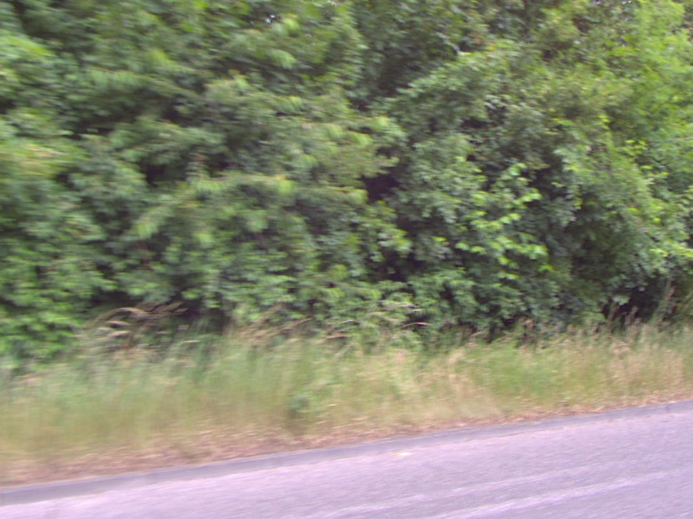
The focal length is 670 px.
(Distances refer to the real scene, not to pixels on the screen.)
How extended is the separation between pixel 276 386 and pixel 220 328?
6.07 feet

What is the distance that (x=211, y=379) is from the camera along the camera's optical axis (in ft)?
17.4

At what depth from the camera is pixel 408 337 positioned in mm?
7490

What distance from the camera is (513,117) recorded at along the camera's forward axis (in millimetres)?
8247

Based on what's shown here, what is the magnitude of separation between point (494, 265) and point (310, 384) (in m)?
3.92

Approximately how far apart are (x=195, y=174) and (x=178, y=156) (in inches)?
10.9

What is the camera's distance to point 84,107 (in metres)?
6.28

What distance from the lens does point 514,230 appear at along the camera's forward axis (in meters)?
8.54

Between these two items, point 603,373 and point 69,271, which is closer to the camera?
point 69,271

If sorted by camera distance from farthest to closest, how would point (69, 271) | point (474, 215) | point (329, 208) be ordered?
point (474, 215) > point (329, 208) > point (69, 271)

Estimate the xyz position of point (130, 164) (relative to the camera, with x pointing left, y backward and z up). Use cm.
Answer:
(193, -588, 82)

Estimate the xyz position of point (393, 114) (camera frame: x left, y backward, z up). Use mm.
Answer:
(-531, -8044, 1642)

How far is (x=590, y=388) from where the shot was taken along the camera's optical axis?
7.64 metres

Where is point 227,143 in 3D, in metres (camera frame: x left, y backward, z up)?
(1.15, -6.36, 1.06)

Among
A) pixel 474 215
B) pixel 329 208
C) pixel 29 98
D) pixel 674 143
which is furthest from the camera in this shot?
pixel 674 143

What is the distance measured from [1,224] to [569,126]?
6.41 m

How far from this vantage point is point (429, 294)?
8091 millimetres

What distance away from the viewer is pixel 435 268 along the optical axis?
26.3ft

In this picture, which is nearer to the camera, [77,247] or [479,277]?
[77,247]

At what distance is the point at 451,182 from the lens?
7769mm

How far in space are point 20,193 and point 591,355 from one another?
6246 mm

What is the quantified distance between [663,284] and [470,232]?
4024mm

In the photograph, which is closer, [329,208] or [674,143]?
[329,208]
